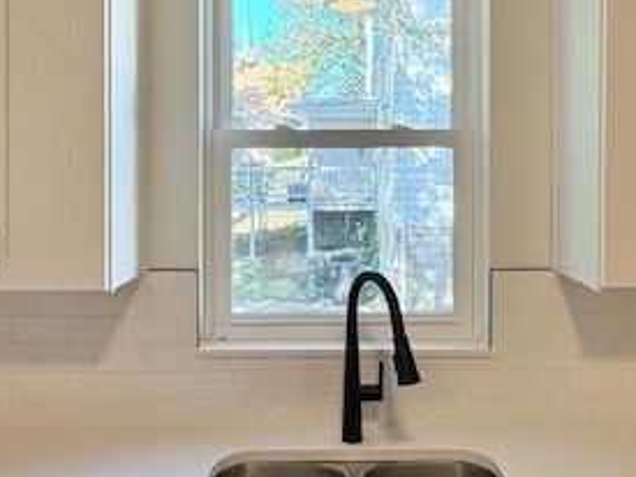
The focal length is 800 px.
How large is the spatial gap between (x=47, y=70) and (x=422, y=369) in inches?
45.0

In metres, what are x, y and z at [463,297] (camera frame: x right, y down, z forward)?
(0.40, 0.16, 2.16)

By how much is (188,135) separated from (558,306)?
3.42 feet

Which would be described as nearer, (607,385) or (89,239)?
(89,239)

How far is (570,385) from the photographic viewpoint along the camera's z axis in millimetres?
2043

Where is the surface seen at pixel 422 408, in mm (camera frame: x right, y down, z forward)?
(269, 431, 2060)

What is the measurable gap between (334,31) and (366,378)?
0.92 m

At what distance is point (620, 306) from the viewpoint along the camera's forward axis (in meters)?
2.02

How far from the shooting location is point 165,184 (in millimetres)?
2043

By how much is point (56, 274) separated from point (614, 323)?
135cm

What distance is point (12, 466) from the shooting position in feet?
6.02

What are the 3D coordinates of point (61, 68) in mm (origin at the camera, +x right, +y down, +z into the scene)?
(-541, -363, 1696)

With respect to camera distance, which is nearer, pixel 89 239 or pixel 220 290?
pixel 89 239

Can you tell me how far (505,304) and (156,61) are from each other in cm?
109

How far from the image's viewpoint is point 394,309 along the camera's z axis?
1.83 metres

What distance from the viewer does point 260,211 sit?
85.2 inches

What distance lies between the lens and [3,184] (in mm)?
1722

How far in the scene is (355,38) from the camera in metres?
2.12

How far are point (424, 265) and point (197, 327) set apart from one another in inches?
24.5

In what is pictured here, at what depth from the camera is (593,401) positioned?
204 centimetres

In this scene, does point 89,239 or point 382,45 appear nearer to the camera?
point 89,239
